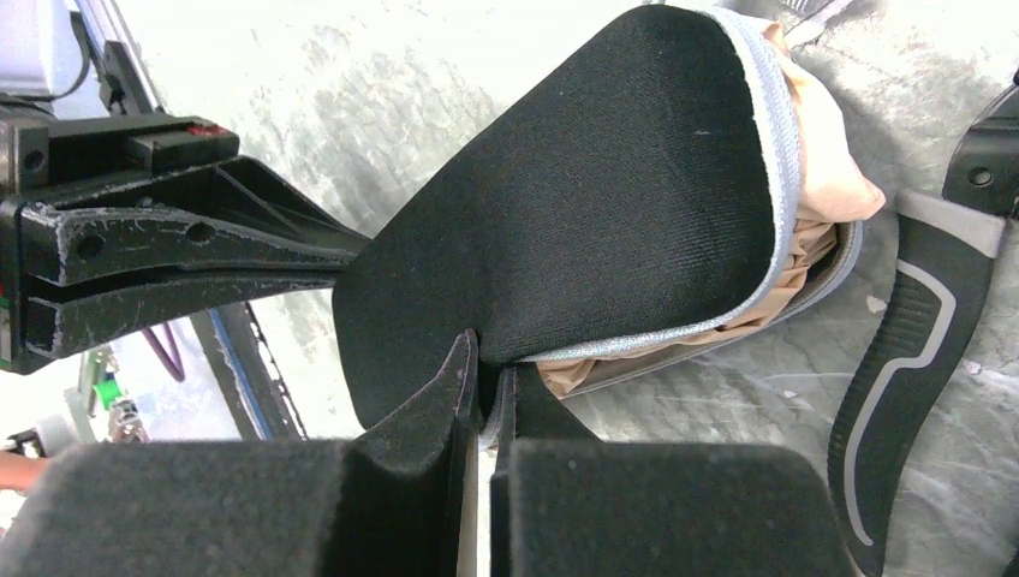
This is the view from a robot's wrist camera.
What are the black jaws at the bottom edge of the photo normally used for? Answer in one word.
Gripping
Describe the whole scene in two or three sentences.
A black fabric item with light grey-blue edging and crumpled tan cloth inside lies on a mottled grey surface, with its edge between dark gripper jaws at the bottom of the view. Another black mechanical gripper reaches in from the left and touches the fabric. A curved dark strap-like piece with a light grey line lies on the right, and cables and a blurry background show on the left.
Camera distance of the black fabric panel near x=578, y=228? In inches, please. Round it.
5
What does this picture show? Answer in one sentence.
Black gripper jaws are closed on the edge of a black fabric item with pale grey-blue trim and tan cloth inside, over a mottled grey surface.
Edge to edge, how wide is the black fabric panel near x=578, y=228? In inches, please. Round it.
3
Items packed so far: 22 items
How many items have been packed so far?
22 items
